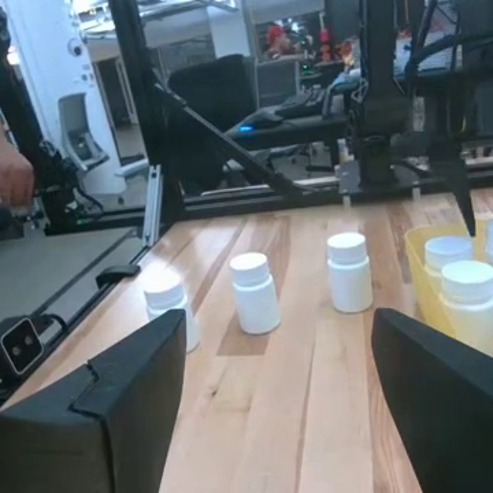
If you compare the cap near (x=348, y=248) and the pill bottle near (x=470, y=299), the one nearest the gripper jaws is the pill bottle.
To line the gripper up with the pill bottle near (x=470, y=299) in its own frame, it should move 15.1 cm to the right and 8.7 cm down.
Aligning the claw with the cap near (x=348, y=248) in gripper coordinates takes 8.8 cm to the right and 8.7 cm down.
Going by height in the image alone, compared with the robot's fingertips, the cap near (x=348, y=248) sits higher.
